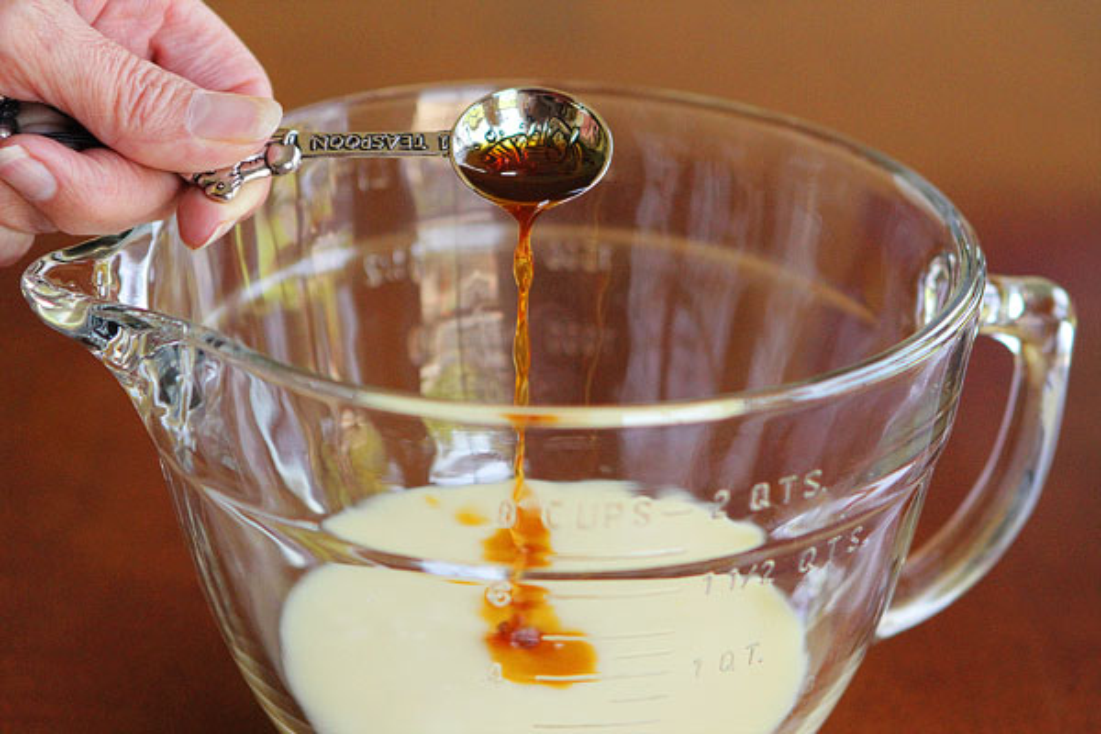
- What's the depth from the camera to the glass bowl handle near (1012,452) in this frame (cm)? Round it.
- 52 centimeters
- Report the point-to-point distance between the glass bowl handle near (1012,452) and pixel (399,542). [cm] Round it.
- 17 centimeters
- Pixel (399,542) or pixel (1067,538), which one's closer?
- pixel (399,542)
